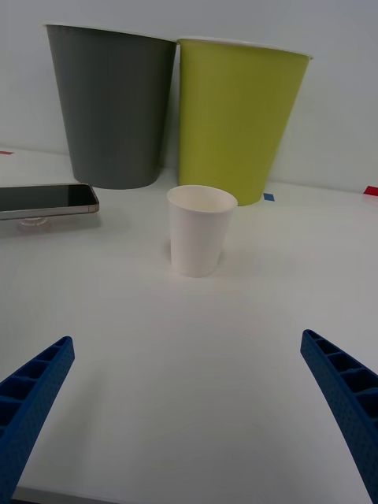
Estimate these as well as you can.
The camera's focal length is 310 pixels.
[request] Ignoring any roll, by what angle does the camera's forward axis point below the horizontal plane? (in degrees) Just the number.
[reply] 31
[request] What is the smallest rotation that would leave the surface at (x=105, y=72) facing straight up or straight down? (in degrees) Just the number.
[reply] 82
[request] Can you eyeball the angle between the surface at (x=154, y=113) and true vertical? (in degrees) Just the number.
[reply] 8
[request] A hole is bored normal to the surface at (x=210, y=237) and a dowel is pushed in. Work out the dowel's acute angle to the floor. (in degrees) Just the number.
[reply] 10
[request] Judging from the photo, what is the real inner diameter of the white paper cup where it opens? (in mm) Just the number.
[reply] 64
